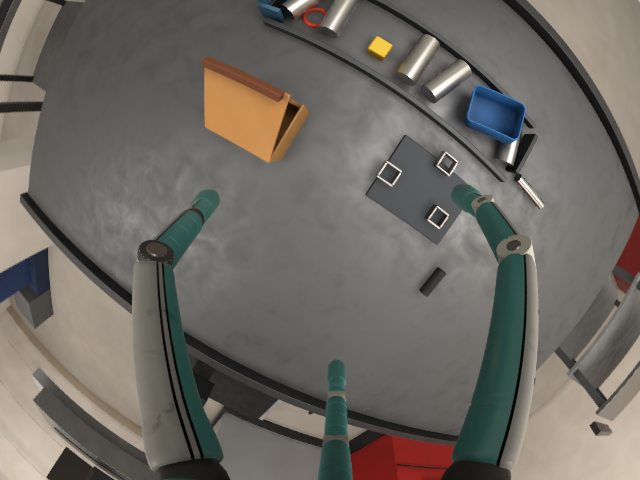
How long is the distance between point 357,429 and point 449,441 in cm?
147.4

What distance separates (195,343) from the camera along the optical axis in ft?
1.750

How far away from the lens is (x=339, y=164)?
0.406 metres

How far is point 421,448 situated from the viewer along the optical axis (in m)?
1.508

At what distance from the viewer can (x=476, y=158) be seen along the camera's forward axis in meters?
0.383

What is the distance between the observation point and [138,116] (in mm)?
384

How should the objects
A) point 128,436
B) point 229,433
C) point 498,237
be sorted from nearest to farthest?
1. point 498,237
2. point 229,433
3. point 128,436

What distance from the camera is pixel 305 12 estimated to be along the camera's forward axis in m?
0.314

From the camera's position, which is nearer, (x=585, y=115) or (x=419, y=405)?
(x=585, y=115)

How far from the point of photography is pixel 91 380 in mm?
1997

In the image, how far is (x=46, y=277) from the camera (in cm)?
146.6

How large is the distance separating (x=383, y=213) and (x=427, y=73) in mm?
255

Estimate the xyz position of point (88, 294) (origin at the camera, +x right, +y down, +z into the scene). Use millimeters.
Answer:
(-1891, 445, 1505)

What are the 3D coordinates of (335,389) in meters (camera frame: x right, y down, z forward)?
(0.011, 0.110, 0.171)

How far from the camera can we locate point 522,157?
1.134ft

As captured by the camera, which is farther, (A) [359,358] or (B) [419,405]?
(B) [419,405]

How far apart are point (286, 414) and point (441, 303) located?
1.858 meters

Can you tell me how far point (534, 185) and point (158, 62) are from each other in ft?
2.534

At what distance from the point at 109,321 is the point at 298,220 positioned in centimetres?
214.8

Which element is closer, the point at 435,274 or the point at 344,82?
the point at 344,82

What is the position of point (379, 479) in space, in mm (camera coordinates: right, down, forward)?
(431, 1734, 1289)

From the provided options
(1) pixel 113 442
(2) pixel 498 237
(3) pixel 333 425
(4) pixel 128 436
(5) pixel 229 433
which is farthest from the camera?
(4) pixel 128 436

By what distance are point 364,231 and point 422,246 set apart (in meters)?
0.111
